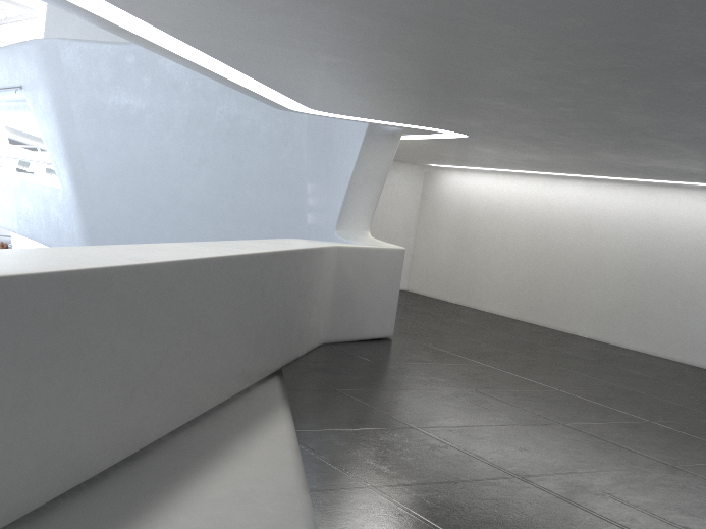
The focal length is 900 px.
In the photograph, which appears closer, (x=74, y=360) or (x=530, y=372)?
(x=74, y=360)

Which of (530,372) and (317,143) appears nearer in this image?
(530,372)

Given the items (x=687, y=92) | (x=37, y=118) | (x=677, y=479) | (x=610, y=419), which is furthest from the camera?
(x=37, y=118)

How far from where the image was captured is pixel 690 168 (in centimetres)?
1563

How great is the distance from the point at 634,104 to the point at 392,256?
24.3 feet

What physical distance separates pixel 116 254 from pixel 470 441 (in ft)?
14.4

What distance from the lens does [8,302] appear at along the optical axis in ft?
18.7

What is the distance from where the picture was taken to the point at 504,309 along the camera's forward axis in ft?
79.1

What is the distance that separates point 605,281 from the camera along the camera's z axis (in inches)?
840

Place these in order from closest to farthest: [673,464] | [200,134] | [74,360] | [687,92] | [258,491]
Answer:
[74,360] < [258,491] < [687,92] < [673,464] < [200,134]

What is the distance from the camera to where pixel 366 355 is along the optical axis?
14.8 metres

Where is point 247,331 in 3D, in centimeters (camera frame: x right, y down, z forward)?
(-125, 79, 1081)

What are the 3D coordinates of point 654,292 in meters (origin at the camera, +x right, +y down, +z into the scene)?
(6.81, 0.62, 20.17)

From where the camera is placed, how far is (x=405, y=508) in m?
7.48

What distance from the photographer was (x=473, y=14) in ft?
20.8

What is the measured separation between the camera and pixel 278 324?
12.2m

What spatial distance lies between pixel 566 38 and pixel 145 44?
4782 millimetres

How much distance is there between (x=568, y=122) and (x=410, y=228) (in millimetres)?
15453

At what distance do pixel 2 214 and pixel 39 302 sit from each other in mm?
28263

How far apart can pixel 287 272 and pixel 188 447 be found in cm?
395

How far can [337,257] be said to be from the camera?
15239 mm

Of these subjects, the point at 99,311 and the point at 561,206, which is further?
the point at 561,206

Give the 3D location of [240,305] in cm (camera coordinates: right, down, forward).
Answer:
(-127, 46, 1040)
